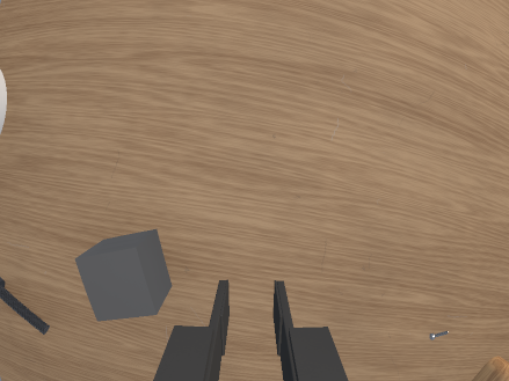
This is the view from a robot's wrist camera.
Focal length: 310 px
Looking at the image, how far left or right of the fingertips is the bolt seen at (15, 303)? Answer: left: 193 mm
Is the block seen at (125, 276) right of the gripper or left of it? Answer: left
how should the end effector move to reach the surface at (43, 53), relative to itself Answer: left: 150 mm, up: 149 mm and forward: 62 mm
